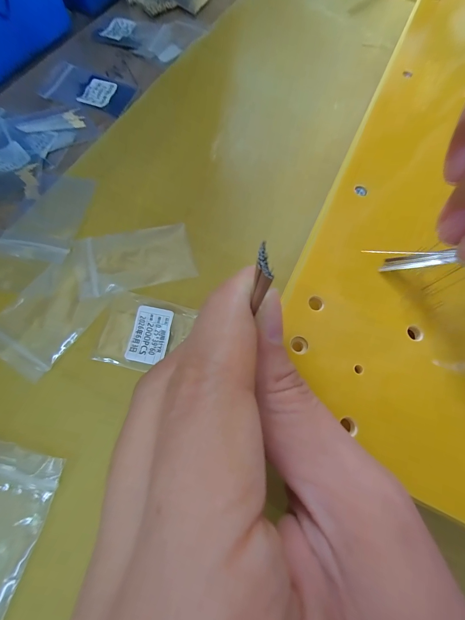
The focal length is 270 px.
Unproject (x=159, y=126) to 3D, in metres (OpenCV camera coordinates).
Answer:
(-0.052, -0.131, 0.195)

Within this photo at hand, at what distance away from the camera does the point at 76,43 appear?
0.743ft

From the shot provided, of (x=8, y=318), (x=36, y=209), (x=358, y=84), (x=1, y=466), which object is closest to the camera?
(x=1, y=466)

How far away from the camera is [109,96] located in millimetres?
210

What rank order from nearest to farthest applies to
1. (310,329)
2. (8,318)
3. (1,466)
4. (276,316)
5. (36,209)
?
(276,316) < (310,329) < (1,466) < (8,318) < (36,209)

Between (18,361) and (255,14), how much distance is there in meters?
0.330

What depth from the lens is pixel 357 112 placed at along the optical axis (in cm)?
21.1

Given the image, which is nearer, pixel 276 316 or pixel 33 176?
pixel 276 316

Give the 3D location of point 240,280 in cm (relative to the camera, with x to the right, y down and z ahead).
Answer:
(0.2, -0.7, 6.9)

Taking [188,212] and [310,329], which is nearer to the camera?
[310,329]

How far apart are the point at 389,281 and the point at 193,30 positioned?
0.936ft

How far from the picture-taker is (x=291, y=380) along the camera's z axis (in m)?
0.068

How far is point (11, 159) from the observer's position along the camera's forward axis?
18.3 cm

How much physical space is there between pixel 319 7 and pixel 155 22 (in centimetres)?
15.1

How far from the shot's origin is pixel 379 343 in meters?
0.095

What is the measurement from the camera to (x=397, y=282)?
10.5 cm

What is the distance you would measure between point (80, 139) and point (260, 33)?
179mm

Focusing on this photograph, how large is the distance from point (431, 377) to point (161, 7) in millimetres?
357

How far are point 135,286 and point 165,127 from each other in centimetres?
12.5

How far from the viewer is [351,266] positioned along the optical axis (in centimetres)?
10.7

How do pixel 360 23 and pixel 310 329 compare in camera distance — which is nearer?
pixel 310 329

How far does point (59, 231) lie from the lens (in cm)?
16.1

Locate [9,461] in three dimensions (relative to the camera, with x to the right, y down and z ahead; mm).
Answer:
(-100, 68, 123)
